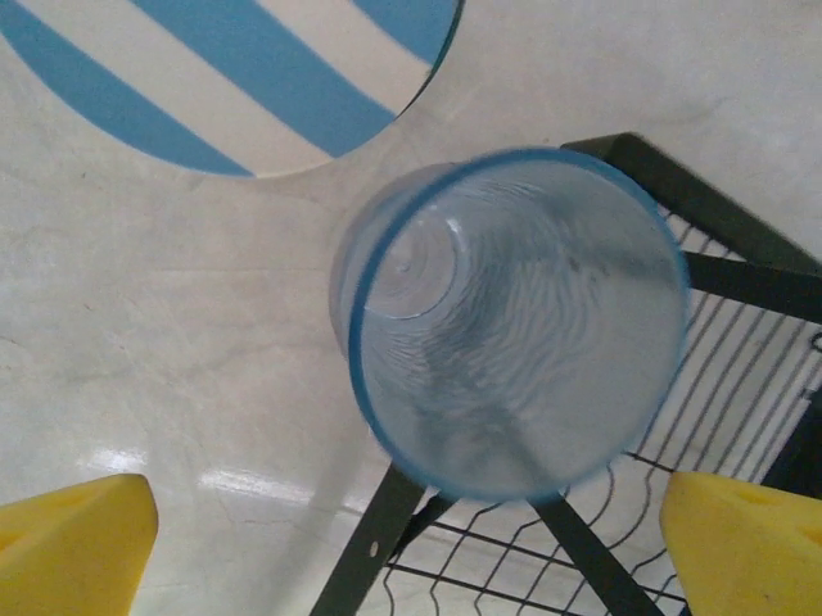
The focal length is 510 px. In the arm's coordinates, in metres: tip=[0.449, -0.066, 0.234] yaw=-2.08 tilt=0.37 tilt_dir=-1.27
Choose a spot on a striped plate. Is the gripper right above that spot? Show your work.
Striped plate: at (244, 77)
Spot straight below the gripper: (312, 303)
Gap right in the picture ≈ -0.029 m
Gap up in the picture ≈ 0.113 m
Picture right, in the arm's axes = (cos(yaw), sin(yaw)) = (cos(-2.08), sin(-2.08)) = (-0.487, -0.873)
Picture up, in the arm's axes = (-sin(yaw), cos(yaw)) = (0.873, -0.487)
Move = gap right × picture right + gap up × picture up = -0.029 × (-0.487, -0.873) + 0.113 × (0.873, -0.487) = (0.113, -0.030) m
Target = tip + move = (0.449, -0.066) + (0.113, -0.030) = (0.562, -0.096) m
Distance to move = √(0.113² + (-0.030)²) = 0.117 m
Lined up (within 0.02 m)? 0.117 ≥ 0.02, so no
